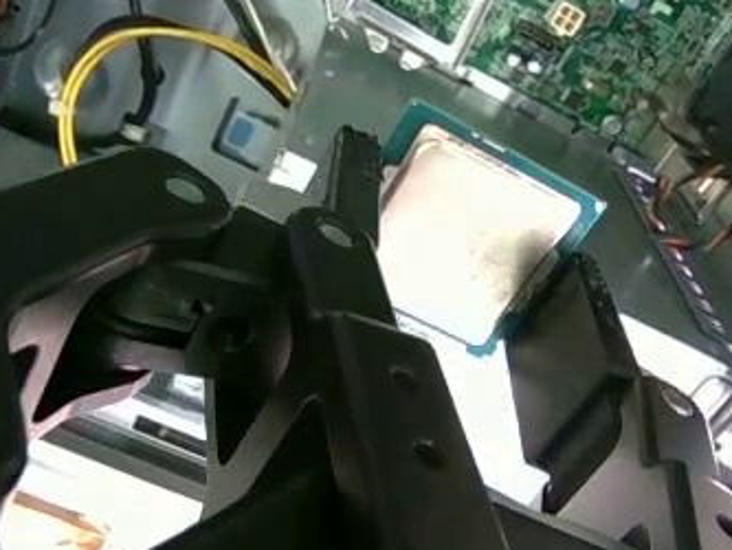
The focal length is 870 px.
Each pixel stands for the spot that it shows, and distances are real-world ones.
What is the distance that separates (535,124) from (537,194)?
8.48 inches

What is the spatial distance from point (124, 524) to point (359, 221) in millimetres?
389

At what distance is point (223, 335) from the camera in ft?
0.362

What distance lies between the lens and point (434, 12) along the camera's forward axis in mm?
331

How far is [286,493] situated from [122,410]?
171 millimetres

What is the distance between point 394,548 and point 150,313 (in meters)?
0.050

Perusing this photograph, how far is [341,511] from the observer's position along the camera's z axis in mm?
76

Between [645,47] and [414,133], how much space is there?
0.221 metres

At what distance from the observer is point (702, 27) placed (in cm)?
32.8

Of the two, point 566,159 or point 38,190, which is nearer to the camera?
point 38,190

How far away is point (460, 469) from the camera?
8.0cm

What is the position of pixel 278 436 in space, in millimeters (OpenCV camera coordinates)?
(-10, 18, 95)

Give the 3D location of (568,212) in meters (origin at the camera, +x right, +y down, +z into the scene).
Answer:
(0.034, -0.010, 0.145)

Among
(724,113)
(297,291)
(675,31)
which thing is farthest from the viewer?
(675,31)

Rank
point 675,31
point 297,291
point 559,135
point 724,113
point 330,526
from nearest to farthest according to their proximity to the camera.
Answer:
point 330,526 → point 297,291 → point 724,113 → point 675,31 → point 559,135

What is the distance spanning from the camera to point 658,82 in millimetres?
338

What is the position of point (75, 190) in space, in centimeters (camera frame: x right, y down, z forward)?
(-3.2, -0.9, 9.8)

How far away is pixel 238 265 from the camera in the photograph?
0.358ft

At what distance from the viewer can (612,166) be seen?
0.356 metres

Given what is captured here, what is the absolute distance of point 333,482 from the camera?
0.261ft

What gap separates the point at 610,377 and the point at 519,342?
0.032m

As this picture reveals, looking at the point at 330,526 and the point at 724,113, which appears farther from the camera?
the point at 724,113
